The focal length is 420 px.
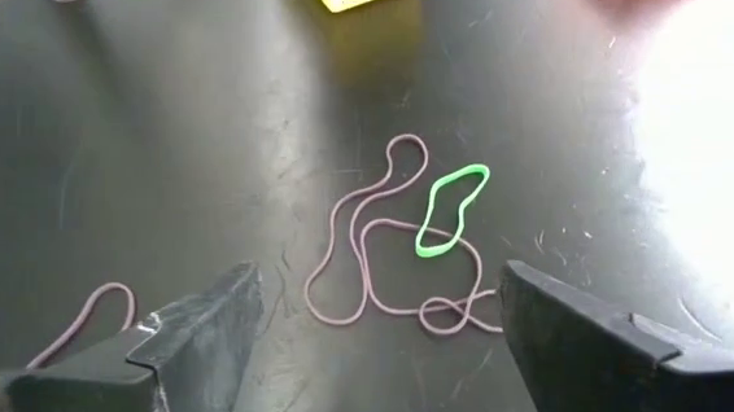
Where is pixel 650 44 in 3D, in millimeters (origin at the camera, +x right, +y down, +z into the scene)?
(239, -136, 366)

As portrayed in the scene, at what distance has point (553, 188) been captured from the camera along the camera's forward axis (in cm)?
28.4

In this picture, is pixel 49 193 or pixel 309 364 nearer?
pixel 309 364

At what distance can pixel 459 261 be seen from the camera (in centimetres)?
25.4

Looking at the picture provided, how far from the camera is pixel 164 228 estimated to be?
263 millimetres

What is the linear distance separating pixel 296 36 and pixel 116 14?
17.9 centimetres

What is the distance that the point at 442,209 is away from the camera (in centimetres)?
27.3

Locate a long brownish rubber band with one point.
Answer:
(366, 280)

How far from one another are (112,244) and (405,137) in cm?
20.7

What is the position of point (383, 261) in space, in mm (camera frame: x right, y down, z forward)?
(9, 33, 253)

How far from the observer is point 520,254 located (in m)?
0.257

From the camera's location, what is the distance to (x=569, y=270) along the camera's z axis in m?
0.253

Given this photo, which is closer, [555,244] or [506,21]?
[555,244]

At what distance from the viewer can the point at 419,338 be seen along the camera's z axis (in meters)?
0.230

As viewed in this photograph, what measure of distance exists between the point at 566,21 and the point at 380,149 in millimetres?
223

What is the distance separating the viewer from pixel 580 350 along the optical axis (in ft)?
0.251

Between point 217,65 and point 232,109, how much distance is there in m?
0.056

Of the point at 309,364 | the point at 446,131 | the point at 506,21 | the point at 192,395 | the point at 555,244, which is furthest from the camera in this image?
the point at 506,21
